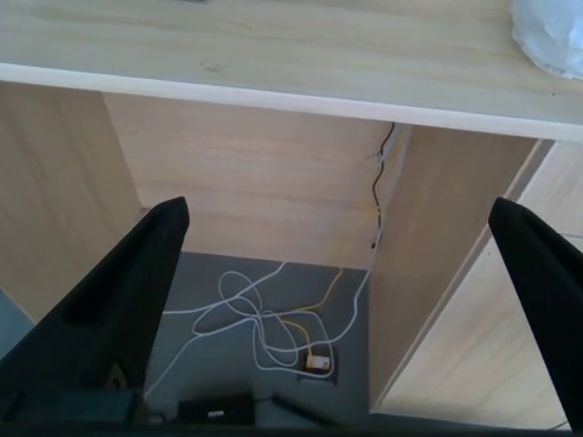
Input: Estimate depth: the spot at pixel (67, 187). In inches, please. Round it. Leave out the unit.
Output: 34
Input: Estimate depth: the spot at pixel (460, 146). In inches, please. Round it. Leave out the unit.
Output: 24
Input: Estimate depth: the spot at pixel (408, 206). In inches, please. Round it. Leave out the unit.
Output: 35
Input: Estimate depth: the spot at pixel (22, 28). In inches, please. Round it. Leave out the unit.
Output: 17
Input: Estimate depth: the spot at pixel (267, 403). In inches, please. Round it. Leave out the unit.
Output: 43
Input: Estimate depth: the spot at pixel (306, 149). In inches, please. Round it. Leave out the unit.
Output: 39
